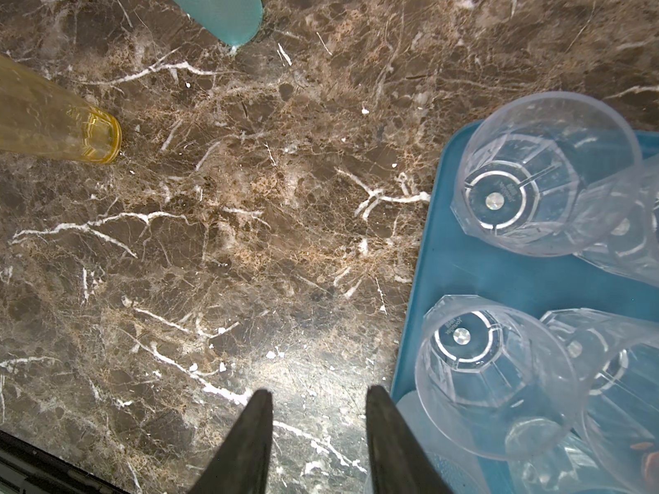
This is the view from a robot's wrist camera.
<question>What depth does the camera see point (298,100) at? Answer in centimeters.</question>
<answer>28.3</answer>
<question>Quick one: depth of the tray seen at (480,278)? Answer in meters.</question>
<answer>0.246</answer>
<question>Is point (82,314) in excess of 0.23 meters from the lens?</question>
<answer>yes</answer>
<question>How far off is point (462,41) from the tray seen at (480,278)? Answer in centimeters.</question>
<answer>19.5</answer>
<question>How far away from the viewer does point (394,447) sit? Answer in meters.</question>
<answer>0.069</answer>
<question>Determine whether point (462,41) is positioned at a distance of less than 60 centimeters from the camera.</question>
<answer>yes</answer>
